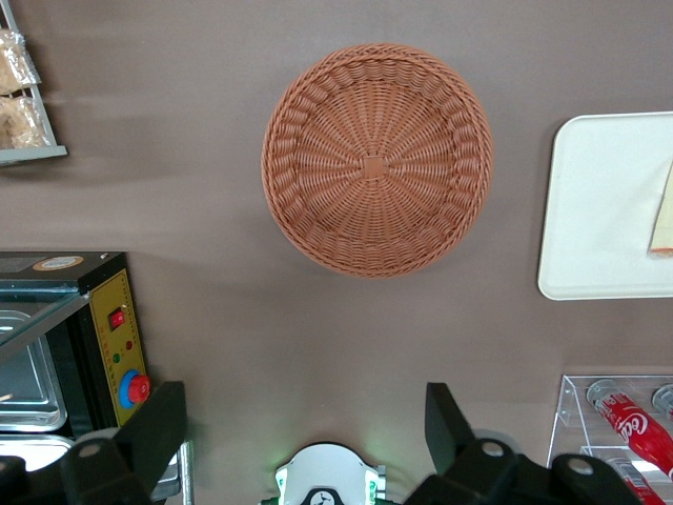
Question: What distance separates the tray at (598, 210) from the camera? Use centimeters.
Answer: 57.6 cm.

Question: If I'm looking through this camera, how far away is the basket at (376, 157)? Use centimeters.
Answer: 55.2 cm.

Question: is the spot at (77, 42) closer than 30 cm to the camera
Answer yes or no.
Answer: No.

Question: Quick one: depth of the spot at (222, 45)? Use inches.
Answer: 20.8 in.

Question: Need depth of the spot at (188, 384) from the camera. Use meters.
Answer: 0.701 m.

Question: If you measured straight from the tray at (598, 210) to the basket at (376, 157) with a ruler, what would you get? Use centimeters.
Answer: 32.6 cm.

